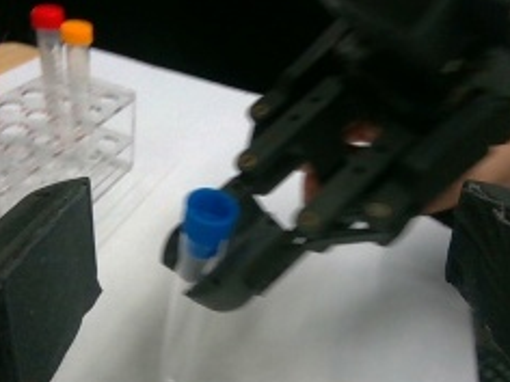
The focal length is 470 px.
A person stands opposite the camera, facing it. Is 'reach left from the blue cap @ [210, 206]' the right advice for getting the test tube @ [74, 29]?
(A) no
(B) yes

(A)

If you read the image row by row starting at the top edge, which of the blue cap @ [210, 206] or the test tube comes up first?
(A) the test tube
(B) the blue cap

(A)

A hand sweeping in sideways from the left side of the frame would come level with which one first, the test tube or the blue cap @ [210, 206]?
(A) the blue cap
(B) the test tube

(B)

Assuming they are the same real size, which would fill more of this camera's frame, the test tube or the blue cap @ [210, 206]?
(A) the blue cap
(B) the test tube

(A)

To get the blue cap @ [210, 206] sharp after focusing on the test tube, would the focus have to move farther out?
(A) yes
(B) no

(B)

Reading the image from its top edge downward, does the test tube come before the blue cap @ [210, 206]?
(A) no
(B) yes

(B)

